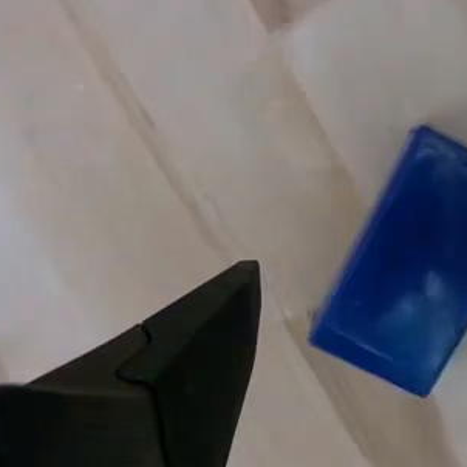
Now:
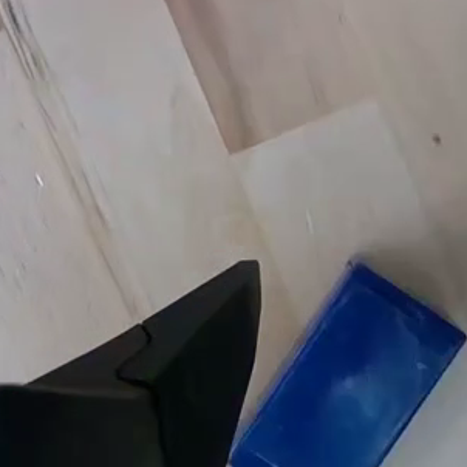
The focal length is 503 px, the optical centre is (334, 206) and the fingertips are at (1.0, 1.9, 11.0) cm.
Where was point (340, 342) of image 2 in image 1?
[408, 218]
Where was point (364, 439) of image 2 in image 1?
[437, 320]
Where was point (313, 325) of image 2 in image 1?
[379, 200]
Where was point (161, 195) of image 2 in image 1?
[204, 86]
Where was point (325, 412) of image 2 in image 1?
[400, 288]
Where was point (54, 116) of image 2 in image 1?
[83, 19]
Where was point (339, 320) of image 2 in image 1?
[404, 194]
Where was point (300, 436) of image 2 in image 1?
[378, 312]
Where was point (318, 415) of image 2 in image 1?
[393, 290]
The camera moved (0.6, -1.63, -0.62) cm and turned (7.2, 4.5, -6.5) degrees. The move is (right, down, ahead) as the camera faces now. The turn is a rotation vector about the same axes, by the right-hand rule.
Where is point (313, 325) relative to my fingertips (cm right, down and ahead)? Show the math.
In image 1: (379, 200)
Lens distortion: small
Corrected for the turn = (379, 200) rotated by (-7.2, -4.5, 6.5) degrees = (336, 266)
Disparity in y = 266 − 325 = -59 px
Pixels from centre = 266 − 206 = 60 px
Depth = (focal length × move down − pixels from centre × move ahead) / disparity = (503 × (-1.63) − 60 × (-0.62)) / (-59) = (-819.89 − (-37.2)) / (-59) = -782.69 / (-59) = 13.3 cm
Right of the camera = (x − centre x) × depth / focal length = (313 − 334) × 13.3 / 503 = -0.6 cm
Down from the camera = (y − centre y) × depth / focal length = (325 − 206) × 13.3 / 503 = 3.1 cm
From the fingertips = (right, down, depth) − fingertips = (-0.6, 3.1, 13.3) − (1.0, 1.9, 11.0) = (-1.6, 1.2, 2.3) cm
Between the fingers? no
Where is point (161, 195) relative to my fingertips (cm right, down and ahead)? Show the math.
In image 1: (204, 86)
Lens distortion: small
Corrected for the turn = (204, 86) rotated by (-7.2, -4.5, 6.5) degrees = (176, 133)
Disparity in y = 133 − 195 = -62 px
Pixels from centre = 133 − 206 = -73 px
Depth = (focal length × move down − pixels from centre × move ahead) / disparity = (503 × (-1.63) − (-73) × (-0.62)) / (-62) = (-819.89 − 45.26) / (-62) = -865.15 / (-62) = 14.0 cm
Right of the camera = (x − centre x) × depth / focal length = (161 − 334) × 14.0 / 503 = -4.8 cm
Down from the camera = (y − centre y) × depth / focal length = (195 − 206) × 14.0 / 503 = -0.3 cm
From the fingertips = (right, down, depth) − fingertips = (-4.8, -0.3, 14.0) − (1.0, 1.9, 11.0) = (-5.8, -2.2, 3.0) cm
Between the fingers? no
